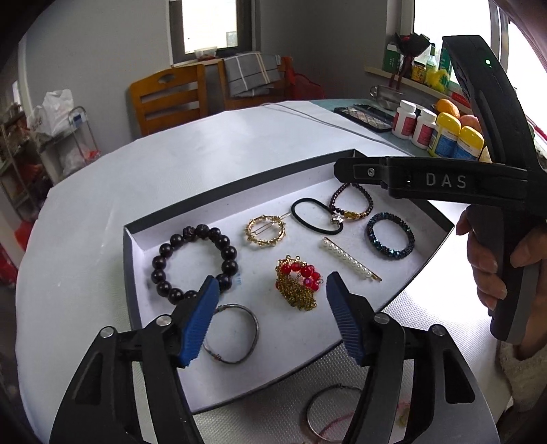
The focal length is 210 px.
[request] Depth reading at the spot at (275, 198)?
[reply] The camera is 0.242 meters from the spot at (275, 198).
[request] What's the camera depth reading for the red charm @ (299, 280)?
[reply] 0.161 meters or so.
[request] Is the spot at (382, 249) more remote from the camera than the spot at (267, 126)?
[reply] nope
